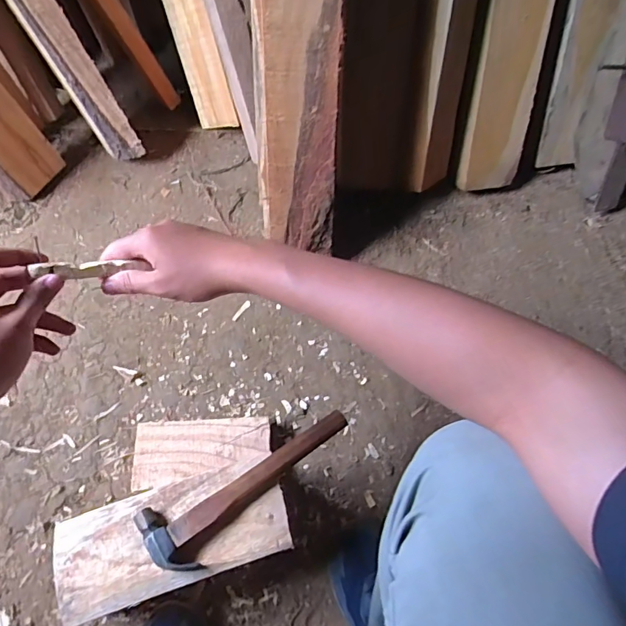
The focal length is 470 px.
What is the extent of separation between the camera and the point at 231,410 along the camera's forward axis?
752 millimetres

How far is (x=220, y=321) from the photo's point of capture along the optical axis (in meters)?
0.830

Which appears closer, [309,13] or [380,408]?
[309,13]

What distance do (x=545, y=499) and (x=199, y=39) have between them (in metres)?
1.009

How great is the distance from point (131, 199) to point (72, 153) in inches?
7.78

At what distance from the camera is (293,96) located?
28.02 inches

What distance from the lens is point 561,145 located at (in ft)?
3.271

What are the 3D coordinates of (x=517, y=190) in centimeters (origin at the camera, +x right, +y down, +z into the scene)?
(44.5, -26.7, 101.5)

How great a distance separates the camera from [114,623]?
24.27 inches

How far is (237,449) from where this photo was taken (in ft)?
2.256

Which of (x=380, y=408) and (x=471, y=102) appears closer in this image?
(x=380, y=408)

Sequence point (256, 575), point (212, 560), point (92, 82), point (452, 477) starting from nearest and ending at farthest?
point (452, 477)
point (212, 560)
point (256, 575)
point (92, 82)

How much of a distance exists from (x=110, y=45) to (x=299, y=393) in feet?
3.125

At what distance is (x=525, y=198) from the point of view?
100.9 cm

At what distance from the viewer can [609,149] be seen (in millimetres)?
924

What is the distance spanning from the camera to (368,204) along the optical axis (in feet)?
3.177

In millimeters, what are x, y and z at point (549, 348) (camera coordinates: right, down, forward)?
(140, 21, 276)

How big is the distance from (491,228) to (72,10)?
3.459ft

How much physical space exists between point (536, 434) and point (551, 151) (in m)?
0.940

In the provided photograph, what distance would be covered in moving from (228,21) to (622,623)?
97.9 centimetres

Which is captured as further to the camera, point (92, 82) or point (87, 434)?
point (92, 82)

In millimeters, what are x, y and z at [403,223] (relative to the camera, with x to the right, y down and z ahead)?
(186, -183, 961)

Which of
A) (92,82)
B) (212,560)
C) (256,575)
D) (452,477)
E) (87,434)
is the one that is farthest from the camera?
(92,82)
